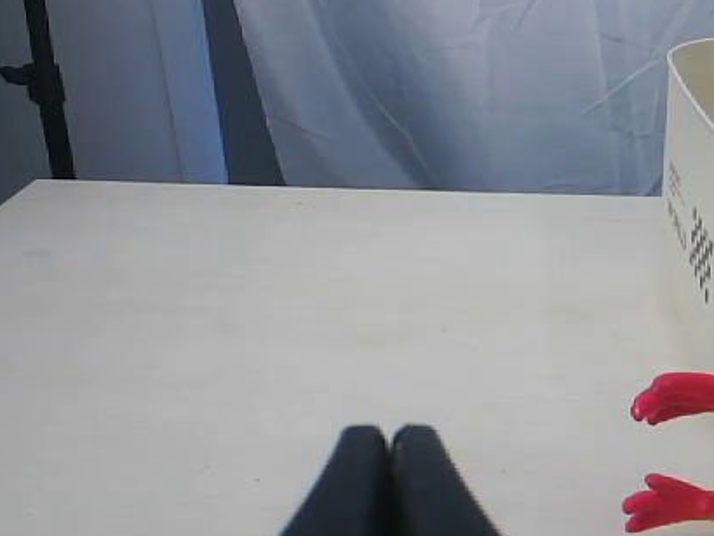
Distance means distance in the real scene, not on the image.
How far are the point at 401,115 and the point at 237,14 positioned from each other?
21.2 centimetres

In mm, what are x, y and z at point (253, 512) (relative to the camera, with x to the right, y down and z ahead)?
(-47, 110, 391)

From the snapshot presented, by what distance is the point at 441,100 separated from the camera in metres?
0.862

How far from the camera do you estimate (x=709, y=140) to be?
0.406m

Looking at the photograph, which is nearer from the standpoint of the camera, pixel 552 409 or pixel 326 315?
pixel 552 409

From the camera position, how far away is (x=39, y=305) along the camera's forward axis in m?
0.564

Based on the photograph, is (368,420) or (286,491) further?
(368,420)

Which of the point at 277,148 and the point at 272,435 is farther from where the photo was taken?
the point at 277,148

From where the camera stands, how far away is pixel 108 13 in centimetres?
106.9

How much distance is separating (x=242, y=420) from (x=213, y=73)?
657 millimetres

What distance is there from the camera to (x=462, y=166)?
0.898 meters

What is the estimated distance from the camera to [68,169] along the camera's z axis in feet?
2.817

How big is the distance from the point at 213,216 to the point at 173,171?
508 mm

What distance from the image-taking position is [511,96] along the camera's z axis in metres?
0.821

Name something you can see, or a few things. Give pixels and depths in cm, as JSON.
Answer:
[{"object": "dark stand pole", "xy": [37, 35], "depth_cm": 79.6}, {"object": "red feet", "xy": [688, 395], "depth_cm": 32.2}]

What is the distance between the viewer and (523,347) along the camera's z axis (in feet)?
1.618

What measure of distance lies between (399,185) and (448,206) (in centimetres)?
32.4

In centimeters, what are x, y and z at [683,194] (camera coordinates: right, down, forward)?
(17.8, -4.0, 46.4)
